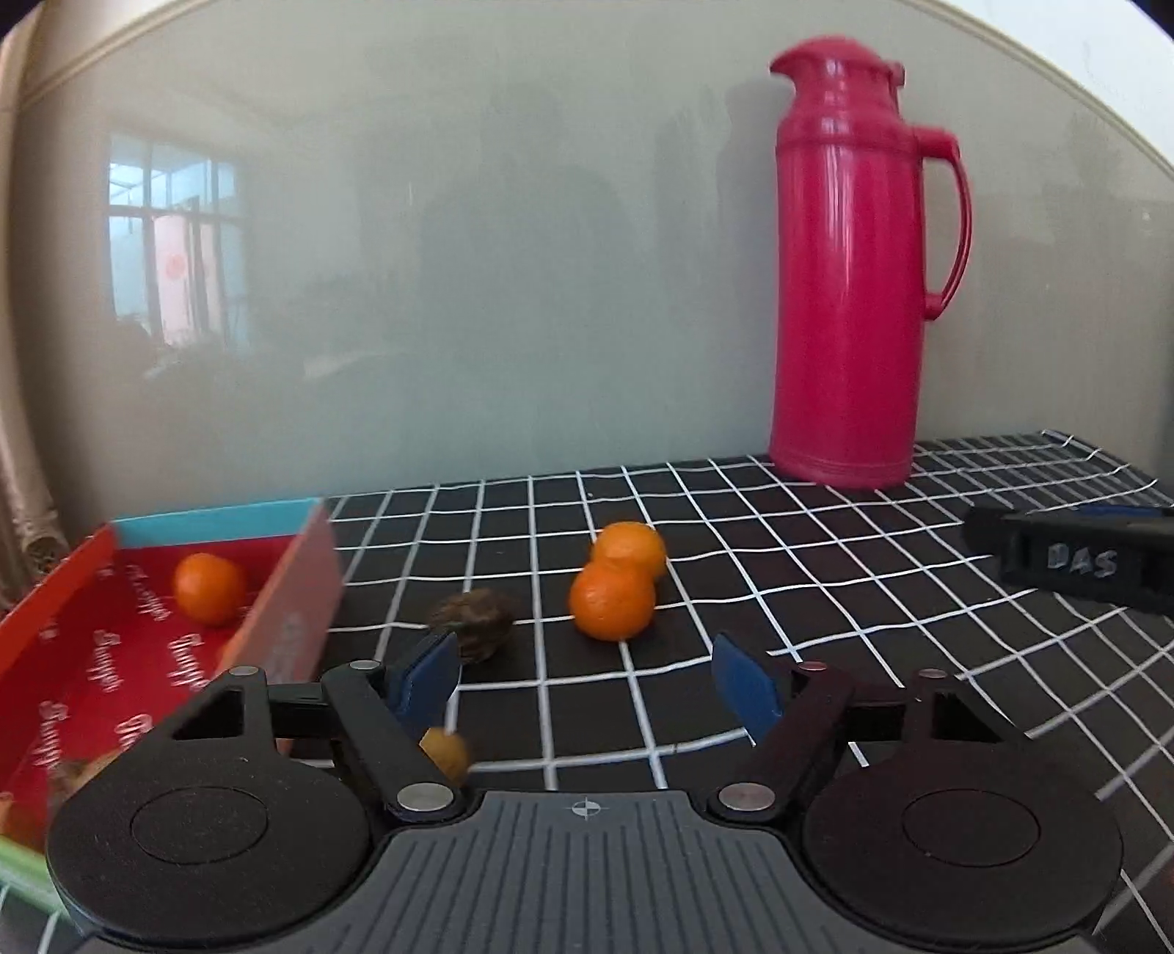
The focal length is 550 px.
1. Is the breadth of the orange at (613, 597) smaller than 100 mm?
yes
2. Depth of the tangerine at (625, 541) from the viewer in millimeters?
283 mm
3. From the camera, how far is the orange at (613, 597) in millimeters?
246 mm
